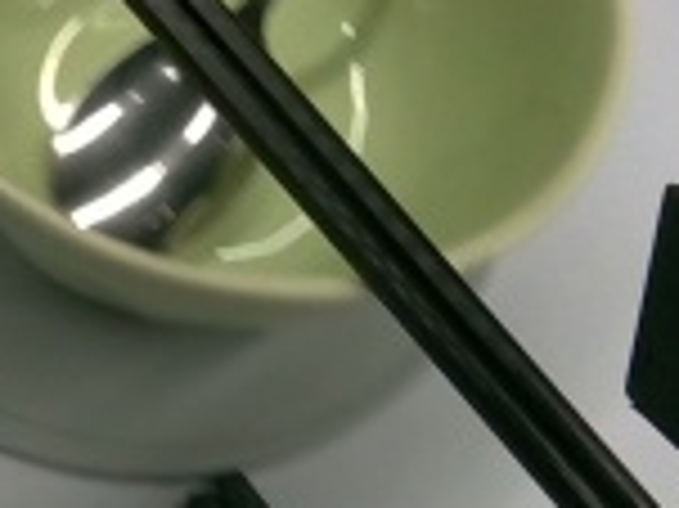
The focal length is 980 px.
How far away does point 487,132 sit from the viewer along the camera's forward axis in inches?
7.14

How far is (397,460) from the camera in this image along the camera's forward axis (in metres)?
0.195

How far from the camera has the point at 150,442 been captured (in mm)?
177

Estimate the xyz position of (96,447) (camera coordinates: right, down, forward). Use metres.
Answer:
(-0.044, 0.035, 0.174)

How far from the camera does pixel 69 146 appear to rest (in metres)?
0.165

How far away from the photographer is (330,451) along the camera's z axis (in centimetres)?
19.2

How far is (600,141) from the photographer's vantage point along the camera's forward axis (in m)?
0.150

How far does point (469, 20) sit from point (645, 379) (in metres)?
0.106

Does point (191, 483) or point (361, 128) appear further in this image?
point (361, 128)

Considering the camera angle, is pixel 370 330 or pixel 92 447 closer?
pixel 92 447

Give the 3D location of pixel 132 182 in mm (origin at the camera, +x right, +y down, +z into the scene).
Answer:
(-35, -12, 163)

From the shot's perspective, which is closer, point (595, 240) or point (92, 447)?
point (92, 447)

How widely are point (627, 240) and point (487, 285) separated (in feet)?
0.120

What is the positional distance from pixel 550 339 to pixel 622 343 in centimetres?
1.6

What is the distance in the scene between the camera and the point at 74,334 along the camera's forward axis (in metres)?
0.179

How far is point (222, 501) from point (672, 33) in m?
0.167

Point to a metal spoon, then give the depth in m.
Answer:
(146,137), 0.166 m

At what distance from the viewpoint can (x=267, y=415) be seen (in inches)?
7.32

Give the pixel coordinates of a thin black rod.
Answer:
(317, 168)
